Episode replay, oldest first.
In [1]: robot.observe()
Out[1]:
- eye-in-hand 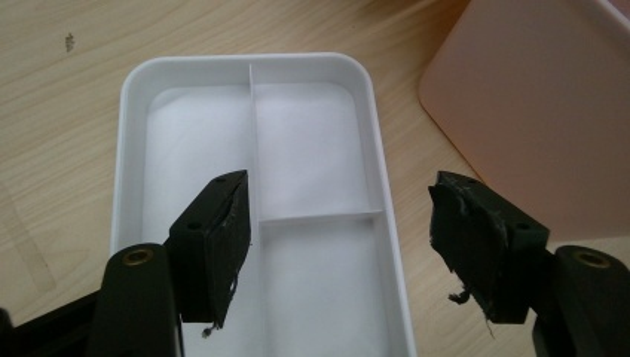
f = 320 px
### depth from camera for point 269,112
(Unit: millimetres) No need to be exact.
around 231 mm

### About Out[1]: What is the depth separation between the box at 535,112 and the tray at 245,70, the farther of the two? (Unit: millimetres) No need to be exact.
around 67 mm

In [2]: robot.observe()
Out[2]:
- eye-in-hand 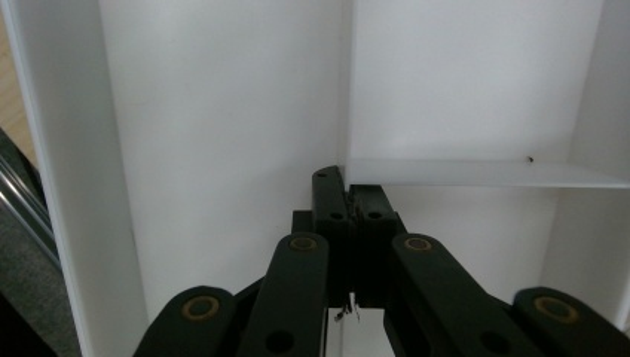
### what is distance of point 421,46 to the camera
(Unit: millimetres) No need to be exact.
around 154 mm

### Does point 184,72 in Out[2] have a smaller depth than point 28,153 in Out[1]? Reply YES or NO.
YES

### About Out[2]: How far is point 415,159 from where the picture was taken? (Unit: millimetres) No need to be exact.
around 169 mm

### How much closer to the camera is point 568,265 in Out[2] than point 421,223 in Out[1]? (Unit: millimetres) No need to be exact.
49 mm

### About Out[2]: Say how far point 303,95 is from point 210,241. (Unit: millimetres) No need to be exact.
around 97 mm

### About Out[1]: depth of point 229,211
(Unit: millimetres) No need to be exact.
around 83 mm

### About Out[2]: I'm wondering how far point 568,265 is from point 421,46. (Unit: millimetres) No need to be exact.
around 137 mm

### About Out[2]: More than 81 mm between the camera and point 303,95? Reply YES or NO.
YES

